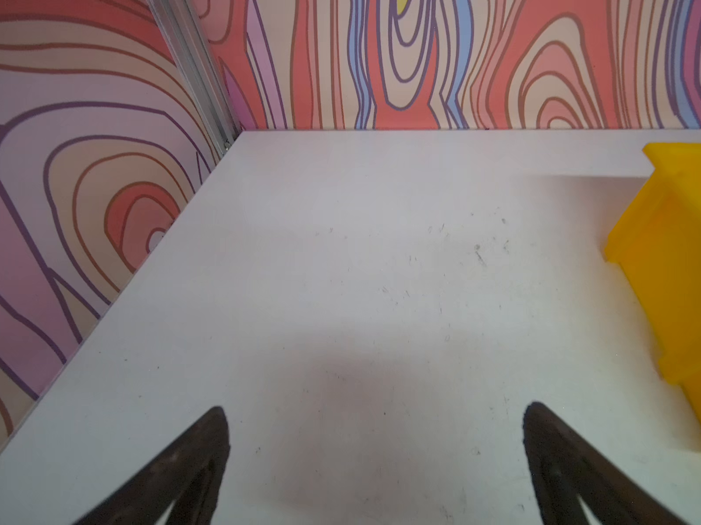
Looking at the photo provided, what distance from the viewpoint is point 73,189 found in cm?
28.1

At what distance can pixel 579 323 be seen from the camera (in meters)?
0.198

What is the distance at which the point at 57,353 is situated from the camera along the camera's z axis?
267 mm

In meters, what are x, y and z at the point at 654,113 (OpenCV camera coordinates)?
(0.397, -0.183, 0.352)

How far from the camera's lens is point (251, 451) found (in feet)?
0.593

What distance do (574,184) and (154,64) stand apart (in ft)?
1.581

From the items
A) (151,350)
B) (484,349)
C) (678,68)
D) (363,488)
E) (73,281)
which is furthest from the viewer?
(678,68)

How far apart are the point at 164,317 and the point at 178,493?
20.0cm

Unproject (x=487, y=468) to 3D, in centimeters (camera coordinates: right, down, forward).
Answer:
(7.6, 10.6, 15.8)

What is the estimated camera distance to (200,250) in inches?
11.49

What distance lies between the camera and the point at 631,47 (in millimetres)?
314

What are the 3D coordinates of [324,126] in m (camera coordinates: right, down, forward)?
(-0.036, -0.191, 0.441)

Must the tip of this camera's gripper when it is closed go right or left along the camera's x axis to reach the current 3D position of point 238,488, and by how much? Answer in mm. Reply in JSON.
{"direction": "left", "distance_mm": 69}

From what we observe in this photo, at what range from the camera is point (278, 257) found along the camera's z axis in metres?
0.277

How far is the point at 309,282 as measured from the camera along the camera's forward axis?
9.98 inches

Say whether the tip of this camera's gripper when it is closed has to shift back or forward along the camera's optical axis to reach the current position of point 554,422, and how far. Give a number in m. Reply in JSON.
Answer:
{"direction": "back", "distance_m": 0.019}

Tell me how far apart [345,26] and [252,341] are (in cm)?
35.5

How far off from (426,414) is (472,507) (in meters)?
0.046

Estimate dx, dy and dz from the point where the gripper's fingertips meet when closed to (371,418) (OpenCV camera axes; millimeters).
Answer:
(7, 41, 86)

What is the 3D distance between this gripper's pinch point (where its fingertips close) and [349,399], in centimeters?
10.1

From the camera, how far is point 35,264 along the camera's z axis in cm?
25.7

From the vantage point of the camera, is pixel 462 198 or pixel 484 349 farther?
pixel 462 198

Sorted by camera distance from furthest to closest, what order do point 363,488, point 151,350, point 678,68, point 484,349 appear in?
point 678,68
point 151,350
point 484,349
point 363,488

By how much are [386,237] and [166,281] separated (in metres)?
0.199

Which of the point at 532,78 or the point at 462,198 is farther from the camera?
the point at 532,78

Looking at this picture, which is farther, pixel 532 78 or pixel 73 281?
pixel 532 78

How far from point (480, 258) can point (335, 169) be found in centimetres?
19.7
